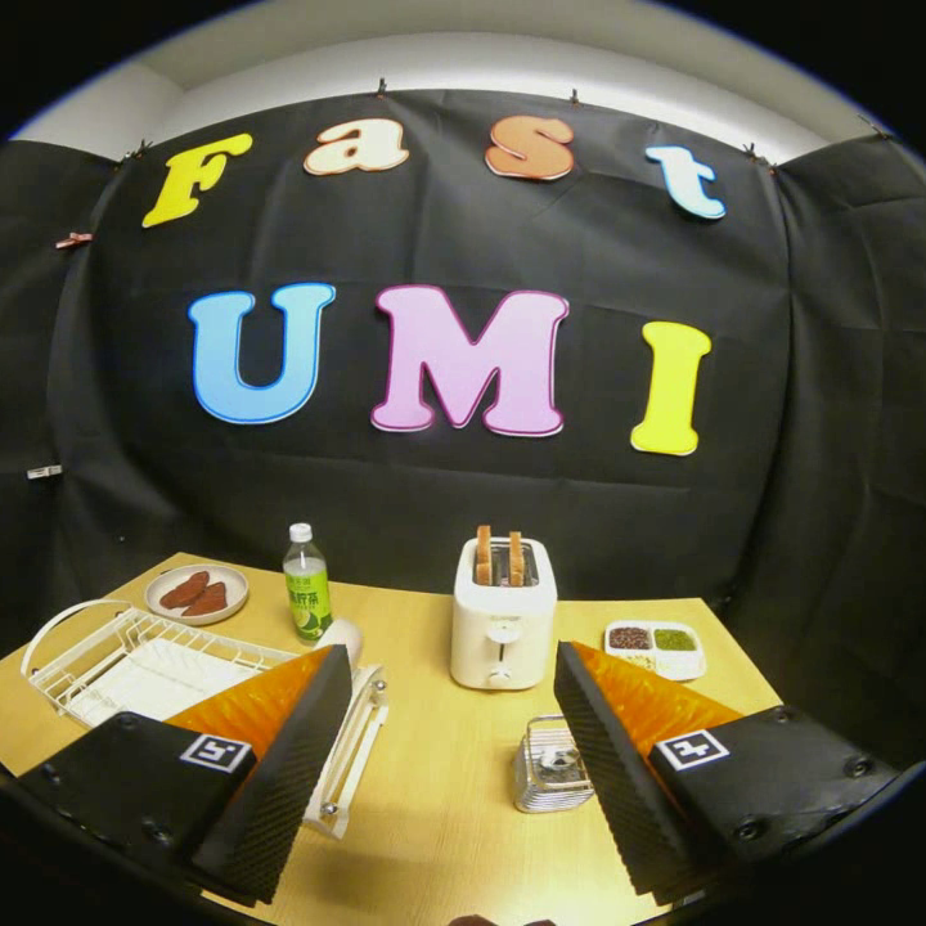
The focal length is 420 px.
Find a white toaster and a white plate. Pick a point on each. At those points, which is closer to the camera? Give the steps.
White toaster: at (504, 615), depth: about 43.4 cm
White plate: at (229, 576), depth: about 68.4 cm
Compare the depths: 43.4 < 68.4
Answer: white toaster
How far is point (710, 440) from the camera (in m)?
0.766
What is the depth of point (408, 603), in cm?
69.2
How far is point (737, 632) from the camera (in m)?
0.839
